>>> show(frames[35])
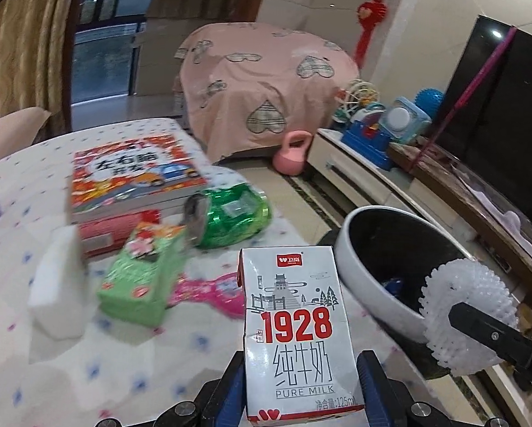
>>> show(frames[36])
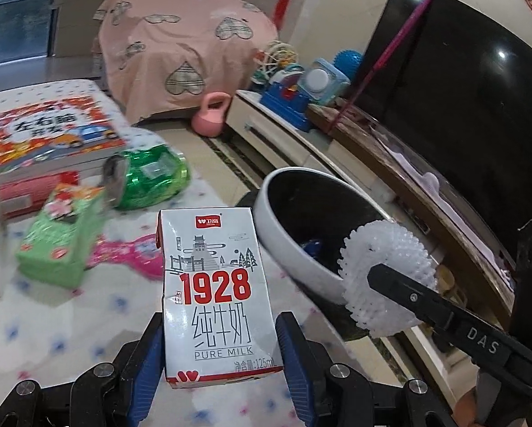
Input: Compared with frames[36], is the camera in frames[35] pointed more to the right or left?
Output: Left
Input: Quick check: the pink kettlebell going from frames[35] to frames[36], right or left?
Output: Left
